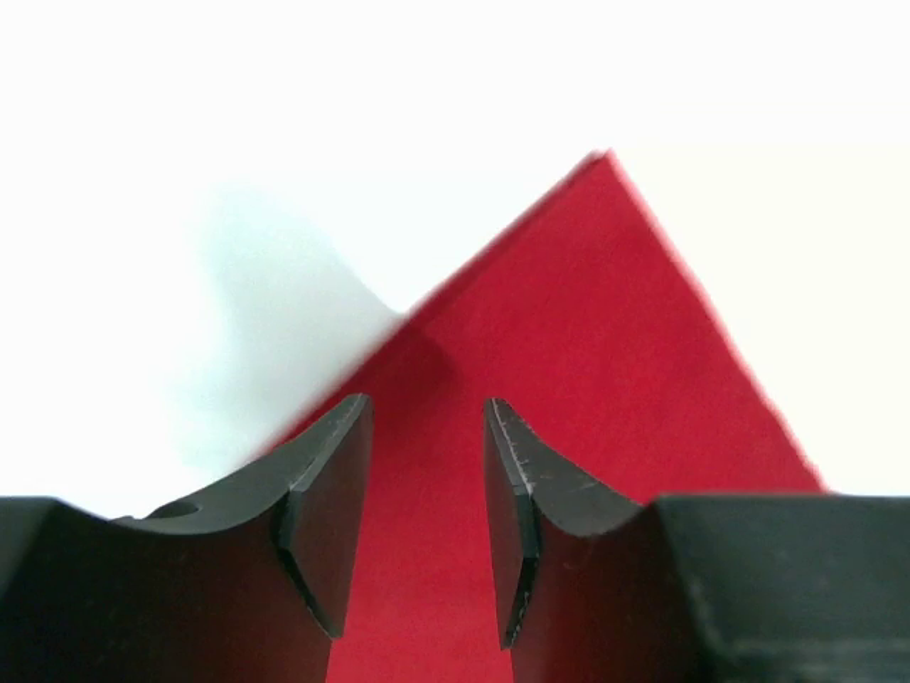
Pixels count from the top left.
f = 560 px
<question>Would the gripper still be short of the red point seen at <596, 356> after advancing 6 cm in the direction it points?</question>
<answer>Nope.</answer>
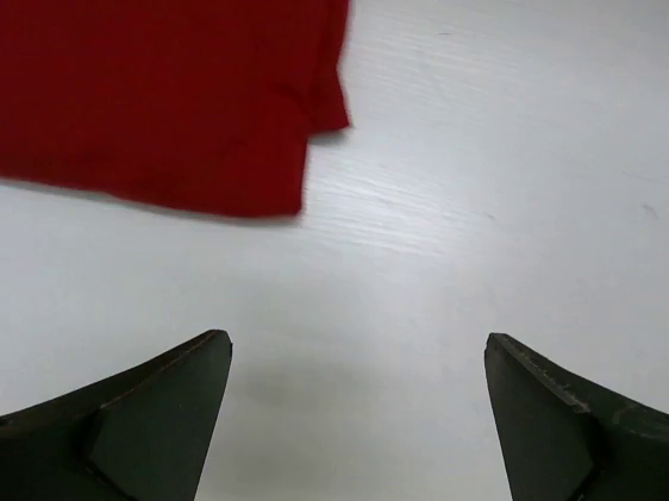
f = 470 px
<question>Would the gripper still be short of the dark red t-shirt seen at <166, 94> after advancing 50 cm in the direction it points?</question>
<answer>Nope.</answer>
